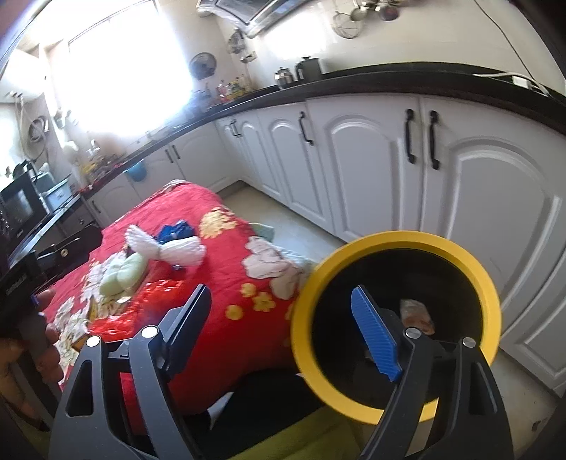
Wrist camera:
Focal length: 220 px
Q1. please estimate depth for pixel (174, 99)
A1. It's about 169 cm away.

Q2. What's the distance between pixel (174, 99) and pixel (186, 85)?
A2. Best guess: 19 cm.

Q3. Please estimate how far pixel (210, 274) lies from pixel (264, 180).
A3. I get 117 cm.

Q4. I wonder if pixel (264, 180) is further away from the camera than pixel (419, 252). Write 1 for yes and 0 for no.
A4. 1

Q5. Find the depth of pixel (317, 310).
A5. 28 cm from the camera.

